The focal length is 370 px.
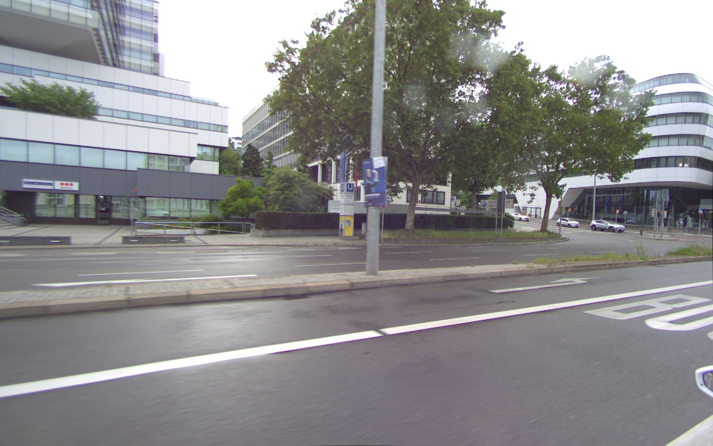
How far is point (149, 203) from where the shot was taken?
3342 centimetres

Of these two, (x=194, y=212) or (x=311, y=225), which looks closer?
(x=311, y=225)

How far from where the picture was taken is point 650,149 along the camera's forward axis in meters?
65.9

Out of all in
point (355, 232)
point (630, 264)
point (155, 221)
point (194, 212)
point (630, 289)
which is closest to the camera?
point (630, 289)

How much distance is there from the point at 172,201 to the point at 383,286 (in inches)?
1252

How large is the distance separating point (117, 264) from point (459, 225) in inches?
1214

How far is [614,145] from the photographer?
3344 cm

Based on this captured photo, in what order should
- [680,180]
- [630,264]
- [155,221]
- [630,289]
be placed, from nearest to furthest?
1. [630,289]
2. [630,264]
3. [155,221]
4. [680,180]

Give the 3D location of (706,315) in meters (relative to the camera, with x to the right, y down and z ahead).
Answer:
(6.01, 1.49, 6.32)

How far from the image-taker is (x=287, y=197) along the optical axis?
113 ft

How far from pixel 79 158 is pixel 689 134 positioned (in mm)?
88884

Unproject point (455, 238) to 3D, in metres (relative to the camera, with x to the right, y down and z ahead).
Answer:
(6.85, 0.86, 25.99)

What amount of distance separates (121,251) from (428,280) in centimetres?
1328

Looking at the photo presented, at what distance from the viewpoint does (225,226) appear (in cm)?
3238

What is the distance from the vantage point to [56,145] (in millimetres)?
32744

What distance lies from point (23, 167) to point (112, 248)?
81.7 ft

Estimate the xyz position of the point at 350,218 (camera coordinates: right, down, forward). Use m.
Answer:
(-0.60, -0.48, 25.83)

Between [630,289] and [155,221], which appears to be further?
[155,221]

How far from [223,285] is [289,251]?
34.4 ft

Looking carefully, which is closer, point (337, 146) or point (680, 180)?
point (337, 146)

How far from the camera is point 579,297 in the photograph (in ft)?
24.6

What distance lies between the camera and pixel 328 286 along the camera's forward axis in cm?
791

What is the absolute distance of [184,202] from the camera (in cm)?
3482
